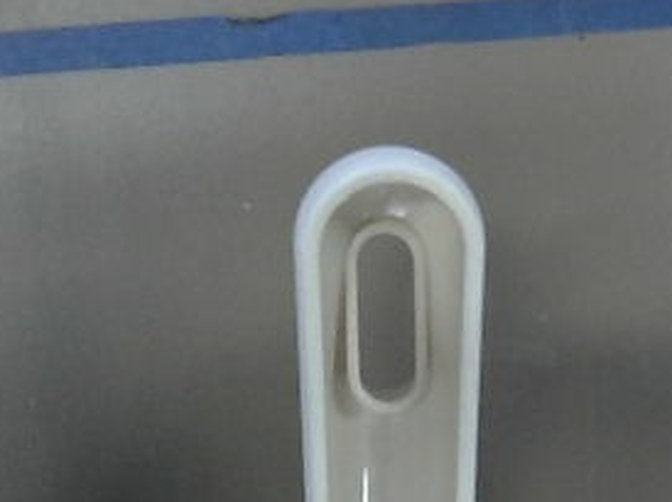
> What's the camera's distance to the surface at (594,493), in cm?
28.3 centimetres.
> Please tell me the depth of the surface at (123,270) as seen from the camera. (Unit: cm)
28.1 centimetres.
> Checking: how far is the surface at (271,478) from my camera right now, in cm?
28.2 centimetres.
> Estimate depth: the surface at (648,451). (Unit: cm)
28.3 centimetres.
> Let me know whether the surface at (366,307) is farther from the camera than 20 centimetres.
Yes.
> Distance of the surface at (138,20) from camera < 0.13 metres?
No.
